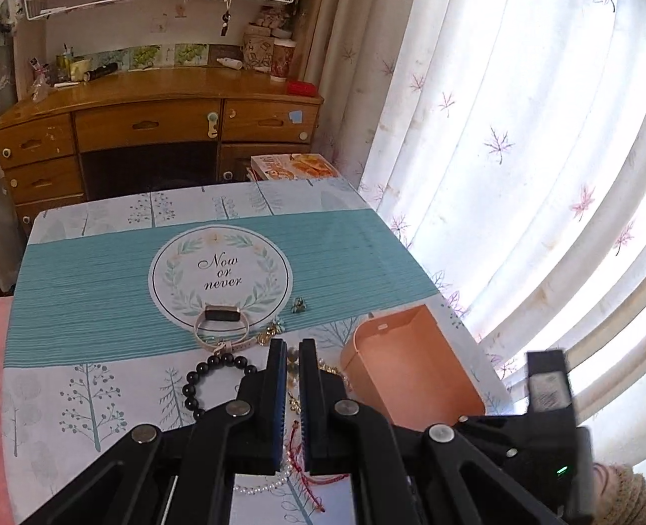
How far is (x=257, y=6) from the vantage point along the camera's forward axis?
3.290 feet

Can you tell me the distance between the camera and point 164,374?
28.9 centimetres

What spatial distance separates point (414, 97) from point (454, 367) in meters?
0.616

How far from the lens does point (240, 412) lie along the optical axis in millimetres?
71

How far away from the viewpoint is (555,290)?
37.7 centimetres

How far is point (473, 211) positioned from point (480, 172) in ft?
0.260

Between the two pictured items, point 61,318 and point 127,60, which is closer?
point 61,318

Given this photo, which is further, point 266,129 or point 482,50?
point 266,129

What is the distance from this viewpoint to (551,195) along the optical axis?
39.1 centimetres

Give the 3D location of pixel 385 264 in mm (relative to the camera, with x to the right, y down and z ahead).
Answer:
(105, 4, 513)

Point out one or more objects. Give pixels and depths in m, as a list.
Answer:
- tablecloth (67, 269): 0.332 m
- round white medallion (219, 272): 0.414 m

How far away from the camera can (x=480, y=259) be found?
0.568m

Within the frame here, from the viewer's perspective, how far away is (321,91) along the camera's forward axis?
39.66 inches

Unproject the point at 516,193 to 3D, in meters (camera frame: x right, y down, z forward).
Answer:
(0.349, -0.122, 0.462)

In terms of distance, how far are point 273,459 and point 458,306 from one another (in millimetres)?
693

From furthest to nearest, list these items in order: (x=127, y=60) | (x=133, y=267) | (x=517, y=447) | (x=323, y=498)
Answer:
1. (x=127, y=60)
2. (x=133, y=267)
3. (x=323, y=498)
4. (x=517, y=447)

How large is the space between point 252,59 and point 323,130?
1.592 feet

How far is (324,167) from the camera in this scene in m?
0.931
